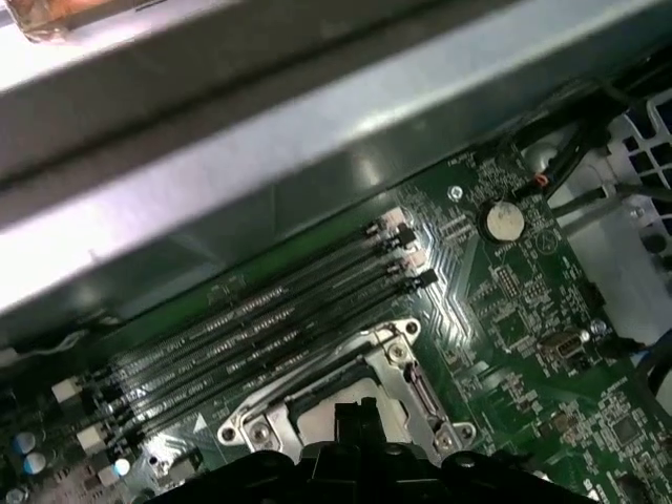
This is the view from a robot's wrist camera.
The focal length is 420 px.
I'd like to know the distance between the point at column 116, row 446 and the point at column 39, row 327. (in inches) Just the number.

2.6

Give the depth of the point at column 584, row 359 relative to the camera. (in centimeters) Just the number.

19.9

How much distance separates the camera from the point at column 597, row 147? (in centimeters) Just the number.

23.9

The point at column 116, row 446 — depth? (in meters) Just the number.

0.162

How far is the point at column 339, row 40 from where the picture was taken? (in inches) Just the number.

1.8

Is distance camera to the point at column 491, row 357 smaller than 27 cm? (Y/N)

Y

